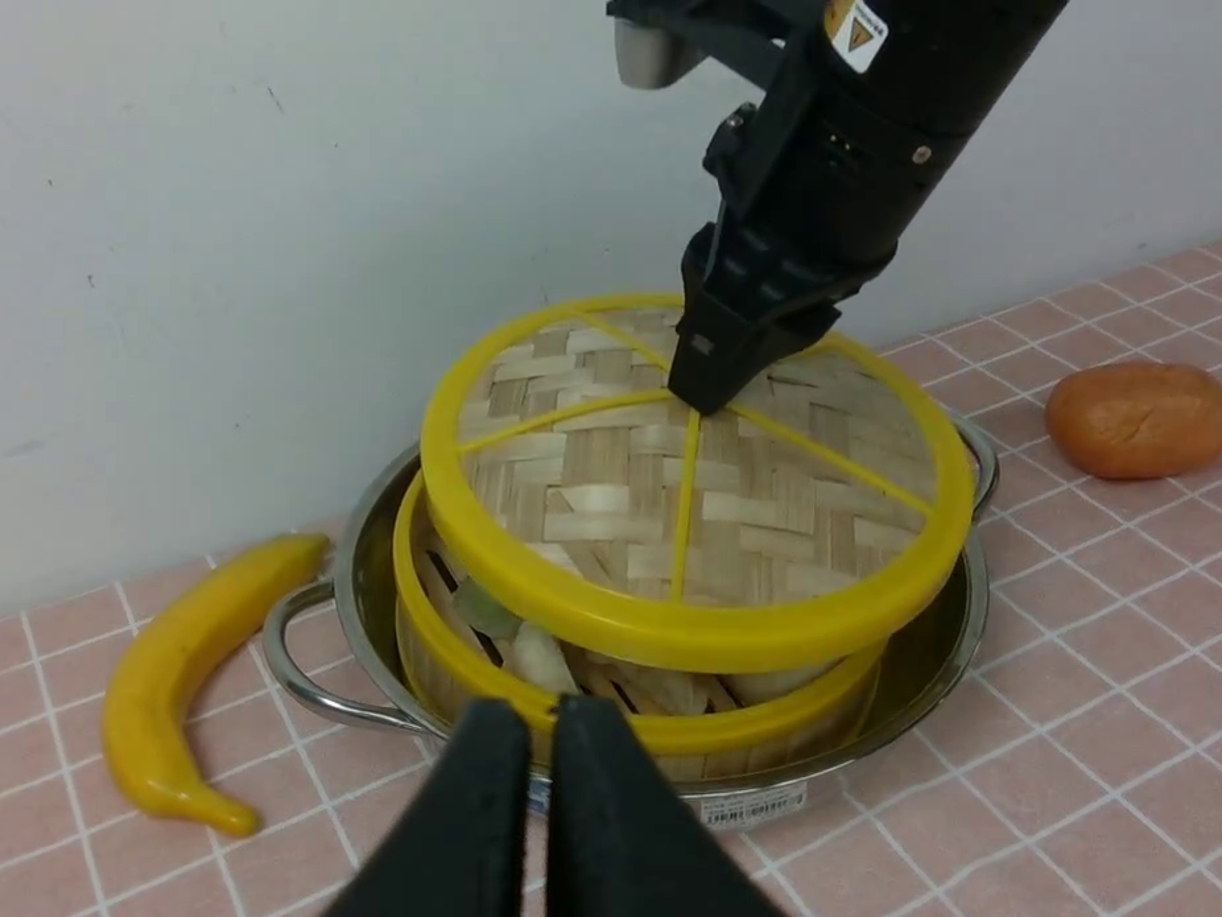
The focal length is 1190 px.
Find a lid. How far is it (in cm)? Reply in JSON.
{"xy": [726, 542], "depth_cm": 43.3}
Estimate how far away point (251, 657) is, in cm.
57.1
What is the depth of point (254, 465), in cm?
62.7
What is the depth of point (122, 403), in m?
0.57
